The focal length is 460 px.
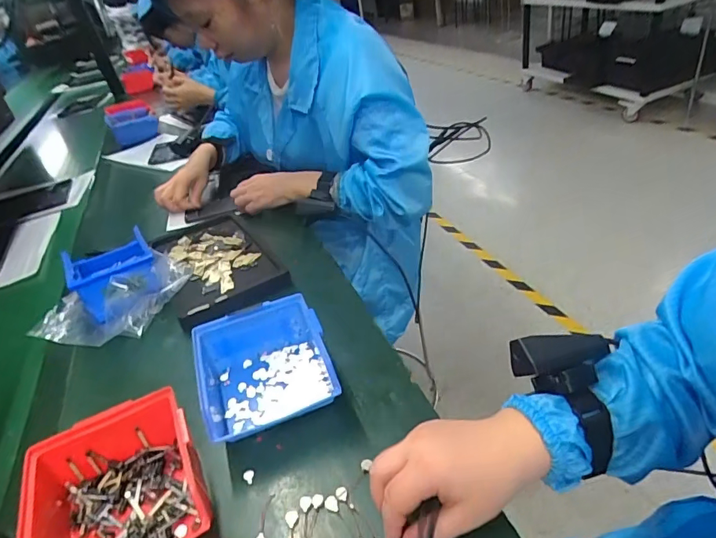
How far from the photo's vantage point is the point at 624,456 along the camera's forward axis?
344 millimetres

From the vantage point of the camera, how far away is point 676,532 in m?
0.390

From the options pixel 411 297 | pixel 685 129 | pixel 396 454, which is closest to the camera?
pixel 396 454

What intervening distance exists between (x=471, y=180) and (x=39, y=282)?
1631mm

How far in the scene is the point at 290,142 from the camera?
0.809 m

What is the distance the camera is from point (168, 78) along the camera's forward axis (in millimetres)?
1351

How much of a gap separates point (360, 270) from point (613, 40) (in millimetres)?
1704

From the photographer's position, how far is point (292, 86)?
2.388ft

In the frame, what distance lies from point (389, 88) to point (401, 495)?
0.538 metres

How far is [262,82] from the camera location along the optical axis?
0.788 metres

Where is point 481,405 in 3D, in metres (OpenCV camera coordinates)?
(0.352, 0.389, 1.303)

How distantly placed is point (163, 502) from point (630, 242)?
2.135 metres

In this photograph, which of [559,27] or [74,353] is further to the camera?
[559,27]

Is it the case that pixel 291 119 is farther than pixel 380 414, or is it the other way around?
pixel 291 119

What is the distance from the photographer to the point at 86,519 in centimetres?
38.1

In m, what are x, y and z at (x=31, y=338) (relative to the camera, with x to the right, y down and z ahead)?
(-0.414, 0.088, 0.580)

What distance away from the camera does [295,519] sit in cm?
36.5

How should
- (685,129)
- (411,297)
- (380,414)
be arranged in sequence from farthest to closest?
(685,129), (411,297), (380,414)

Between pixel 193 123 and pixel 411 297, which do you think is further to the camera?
pixel 193 123

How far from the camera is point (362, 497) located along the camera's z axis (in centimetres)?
37.5

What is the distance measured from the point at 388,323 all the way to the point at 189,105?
33.52 inches

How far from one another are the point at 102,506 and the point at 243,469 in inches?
4.59

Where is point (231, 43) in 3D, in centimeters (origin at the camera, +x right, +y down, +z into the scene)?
(-20.0, -35.5, 72.1)
